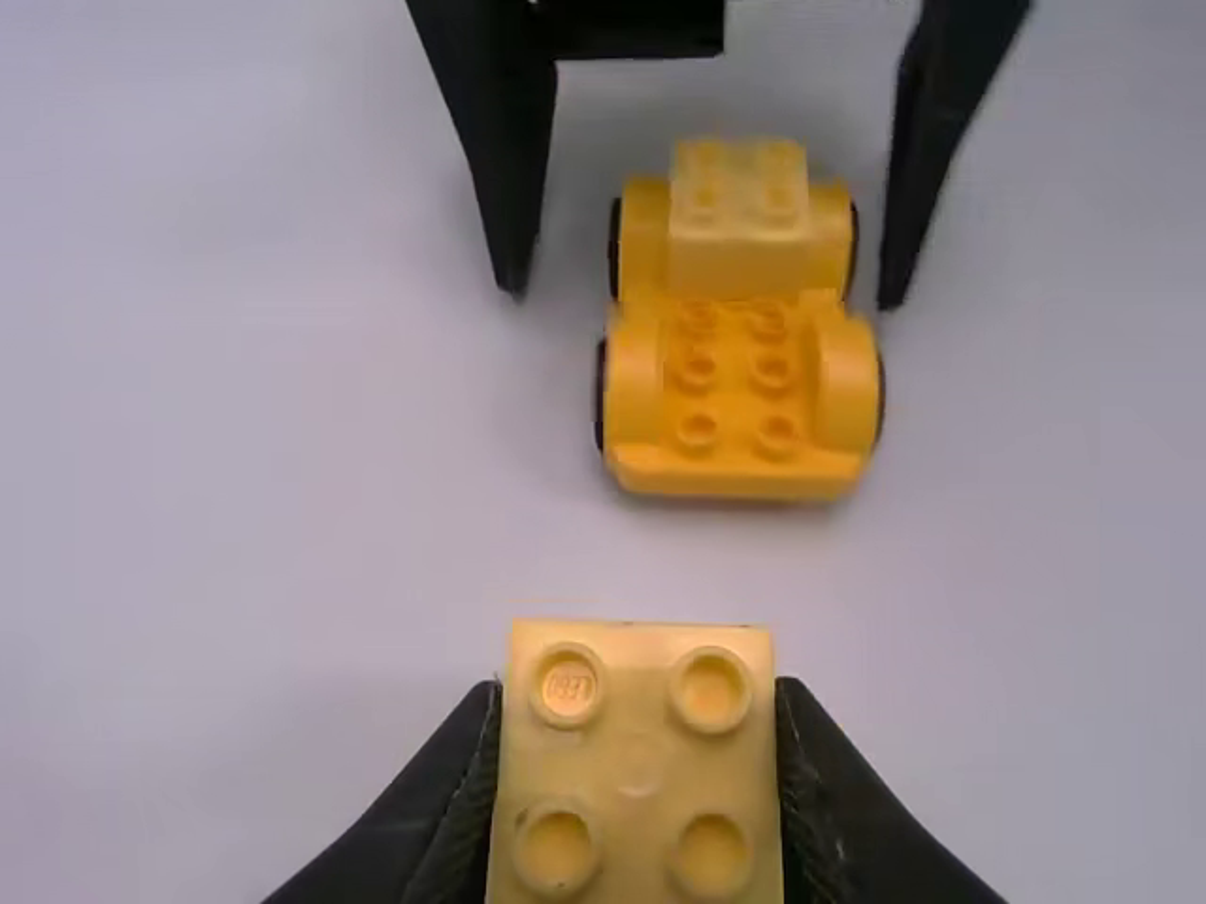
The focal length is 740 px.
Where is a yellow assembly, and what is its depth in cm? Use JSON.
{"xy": [739, 390], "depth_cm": 15.6}
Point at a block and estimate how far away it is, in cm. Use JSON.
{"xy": [637, 790], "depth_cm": 8.2}
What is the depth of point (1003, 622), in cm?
15.0
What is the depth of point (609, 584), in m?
0.156
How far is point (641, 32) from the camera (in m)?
0.200
